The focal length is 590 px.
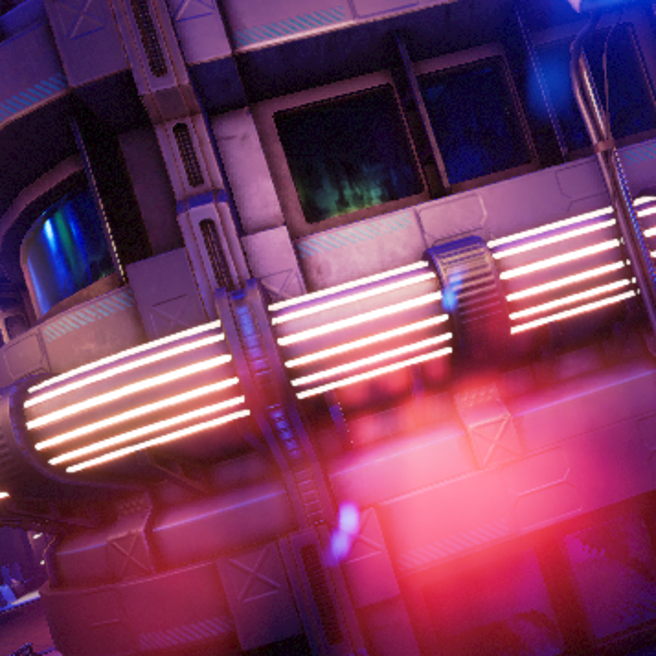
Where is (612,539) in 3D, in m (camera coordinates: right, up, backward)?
(2.83, -2.10, -5.33)

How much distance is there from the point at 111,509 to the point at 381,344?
3.21m

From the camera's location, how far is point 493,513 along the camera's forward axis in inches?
187

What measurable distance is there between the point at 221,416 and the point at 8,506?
7.53 ft

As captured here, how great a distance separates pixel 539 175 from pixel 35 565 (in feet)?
139

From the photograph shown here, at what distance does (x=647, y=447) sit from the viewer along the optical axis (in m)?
4.79

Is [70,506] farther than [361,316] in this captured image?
Yes

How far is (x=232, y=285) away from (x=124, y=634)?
3.18 metres

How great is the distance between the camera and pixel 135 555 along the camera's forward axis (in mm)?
5113

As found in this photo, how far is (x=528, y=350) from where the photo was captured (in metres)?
4.83

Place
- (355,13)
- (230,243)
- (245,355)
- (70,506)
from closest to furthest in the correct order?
(245,355) → (230,243) → (355,13) → (70,506)

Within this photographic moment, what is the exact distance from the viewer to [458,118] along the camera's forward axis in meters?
6.11

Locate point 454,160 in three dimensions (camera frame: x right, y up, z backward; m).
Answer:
(1.31, 1.66, -6.04)

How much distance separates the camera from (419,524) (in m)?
4.77

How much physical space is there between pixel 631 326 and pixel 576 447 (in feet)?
3.72

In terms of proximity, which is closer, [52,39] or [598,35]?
[52,39]

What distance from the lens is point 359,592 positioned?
4.58m

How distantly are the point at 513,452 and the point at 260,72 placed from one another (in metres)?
4.09

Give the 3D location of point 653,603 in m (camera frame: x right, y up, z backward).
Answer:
(3.23, -2.74, -5.21)

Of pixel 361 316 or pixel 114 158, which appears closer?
pixel 361 316

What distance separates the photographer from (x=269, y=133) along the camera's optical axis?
19.6 feet

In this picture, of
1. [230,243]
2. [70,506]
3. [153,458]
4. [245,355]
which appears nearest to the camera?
[245,355]

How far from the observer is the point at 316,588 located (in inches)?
177
